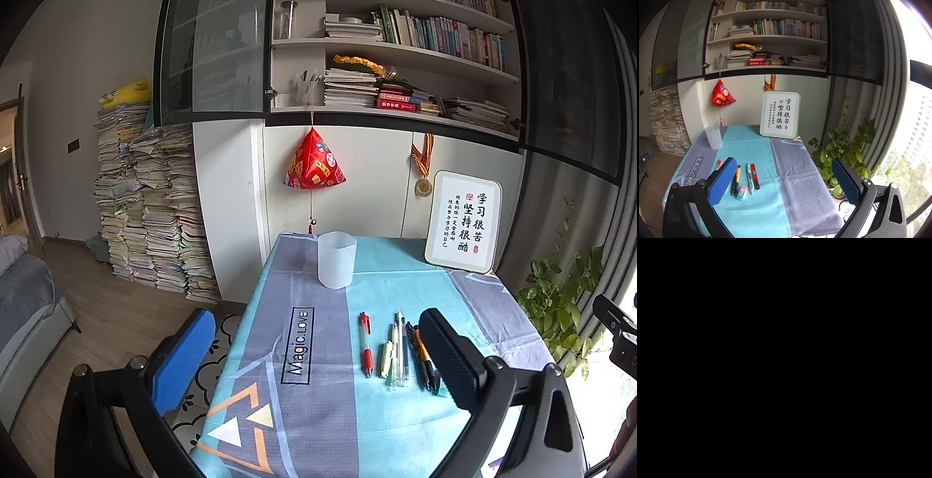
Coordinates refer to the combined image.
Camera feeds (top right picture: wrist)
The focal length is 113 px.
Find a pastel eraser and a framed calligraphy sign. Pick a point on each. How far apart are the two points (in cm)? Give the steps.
Pastel eraser: pixel (742, 192), depth ≈ 27.1 cm
Framed calligraphy sign: pixel (780, 115), depth ≈ 56.4 cm
Difference in the image plane ≈ 26.9 cm
Depth difference = 56.4 − 27.1 = 29.3 cm
Straight-line distance = √(difference in the image plane² + depth difference²) = √(26.9² + 29.3²) = 39.8 cm
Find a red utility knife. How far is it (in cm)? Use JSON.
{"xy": [754, 176], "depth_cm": 33.8}
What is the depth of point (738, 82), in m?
0.740
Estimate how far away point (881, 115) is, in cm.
45.1
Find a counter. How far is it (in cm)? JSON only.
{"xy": [803, 183], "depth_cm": 32.8}
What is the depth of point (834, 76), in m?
0.843
